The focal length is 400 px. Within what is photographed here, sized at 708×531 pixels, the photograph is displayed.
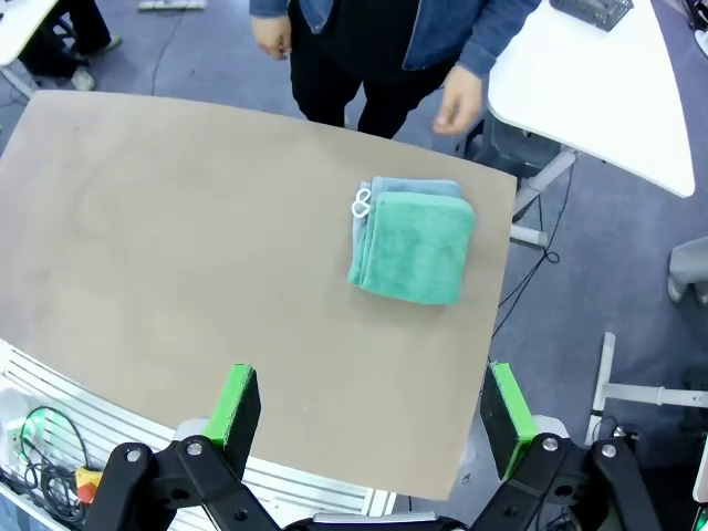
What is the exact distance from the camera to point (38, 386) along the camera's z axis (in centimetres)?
72.9

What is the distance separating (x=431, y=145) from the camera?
5.554ft

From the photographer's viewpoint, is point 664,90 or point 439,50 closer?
point 439,50

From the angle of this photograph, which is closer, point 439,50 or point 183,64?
point 439,50

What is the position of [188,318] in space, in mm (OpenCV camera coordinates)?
(-285, 74, 641)

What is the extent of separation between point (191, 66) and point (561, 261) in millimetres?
2024

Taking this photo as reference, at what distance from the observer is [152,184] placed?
0.684 m

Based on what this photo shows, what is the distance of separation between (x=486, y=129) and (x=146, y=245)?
1.139 meters

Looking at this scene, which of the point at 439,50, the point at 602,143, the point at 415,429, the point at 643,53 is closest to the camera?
the point at 415,429

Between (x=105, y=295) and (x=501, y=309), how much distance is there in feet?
4.660

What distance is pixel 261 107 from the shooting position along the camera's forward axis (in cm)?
170.0

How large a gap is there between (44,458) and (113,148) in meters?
0.738

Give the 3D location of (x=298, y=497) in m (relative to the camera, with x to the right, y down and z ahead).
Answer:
(-0.116, 0.445, 0.712)

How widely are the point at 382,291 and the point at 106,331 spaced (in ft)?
1.647

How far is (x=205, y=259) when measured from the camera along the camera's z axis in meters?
0.660

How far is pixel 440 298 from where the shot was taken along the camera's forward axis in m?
0.612

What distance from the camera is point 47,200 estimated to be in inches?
26.49

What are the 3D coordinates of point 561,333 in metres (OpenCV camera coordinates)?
(0.882, 0.254, 1.561)

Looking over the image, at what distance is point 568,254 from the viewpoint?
1.627 meters

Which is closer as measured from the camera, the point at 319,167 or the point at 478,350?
the point at 478,350

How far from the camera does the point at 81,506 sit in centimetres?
66.5

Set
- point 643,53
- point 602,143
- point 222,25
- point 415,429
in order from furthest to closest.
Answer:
point 222,25
point 643,53
point 602,143
point 415,429

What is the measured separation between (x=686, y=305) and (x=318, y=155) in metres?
2.061
